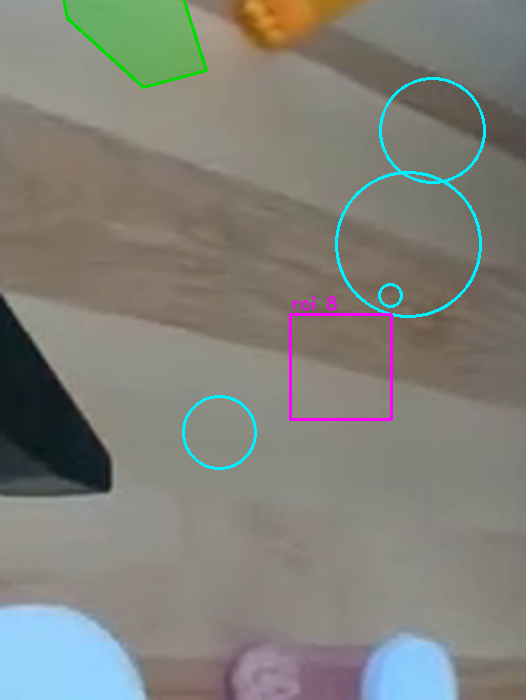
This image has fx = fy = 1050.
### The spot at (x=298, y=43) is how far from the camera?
about 0.339 meters

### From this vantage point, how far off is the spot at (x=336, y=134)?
about 0.344 meters

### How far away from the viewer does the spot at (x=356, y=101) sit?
about 0.352 meters

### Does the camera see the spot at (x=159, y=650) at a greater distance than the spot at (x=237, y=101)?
nope

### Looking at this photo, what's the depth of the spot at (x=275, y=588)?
about 0.293 meters

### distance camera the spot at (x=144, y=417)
about 0.276 meters

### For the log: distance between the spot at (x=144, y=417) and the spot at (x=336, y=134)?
about 0.119 meters

